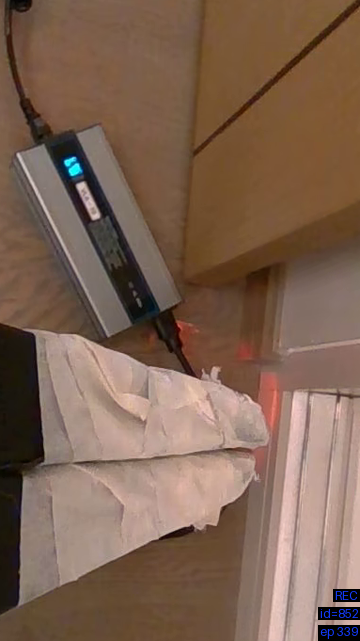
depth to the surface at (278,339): 75.5 centimetres
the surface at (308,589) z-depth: 73.9 centimetres
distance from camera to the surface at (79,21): 78.2 centimetres
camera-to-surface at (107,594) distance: 70.9 centimetres
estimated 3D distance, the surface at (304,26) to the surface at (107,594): 63.3 centimetres
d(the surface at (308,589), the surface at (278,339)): 32.2 centimetres
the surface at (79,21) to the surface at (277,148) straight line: 36.3 centimetres
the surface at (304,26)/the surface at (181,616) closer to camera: the surface at (304,26)
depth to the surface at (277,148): 56.6 centimetres
